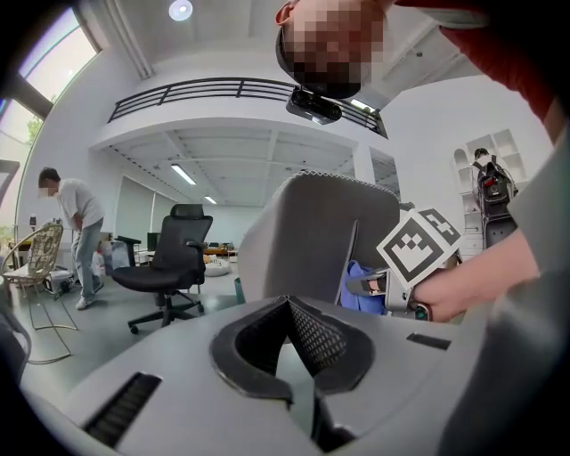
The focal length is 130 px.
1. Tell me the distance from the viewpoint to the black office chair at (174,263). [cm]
Maybe 91.6 cm.
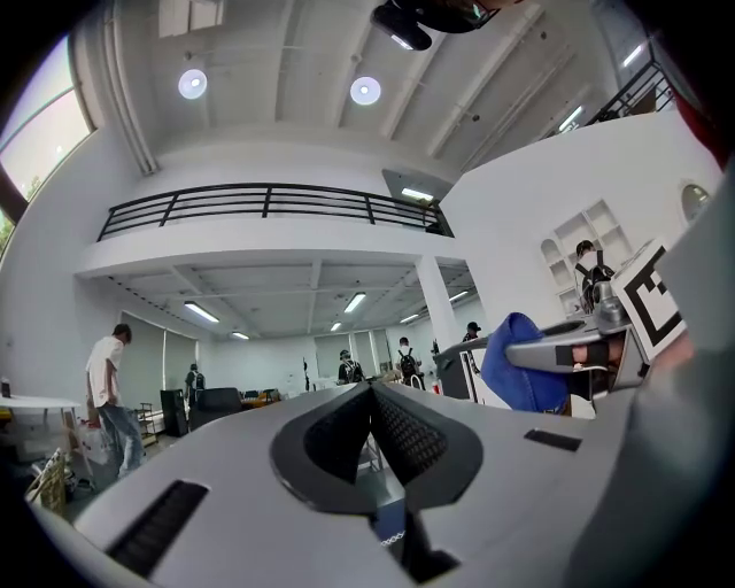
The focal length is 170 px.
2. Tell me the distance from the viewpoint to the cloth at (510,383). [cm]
Maybe 14.7 cm.
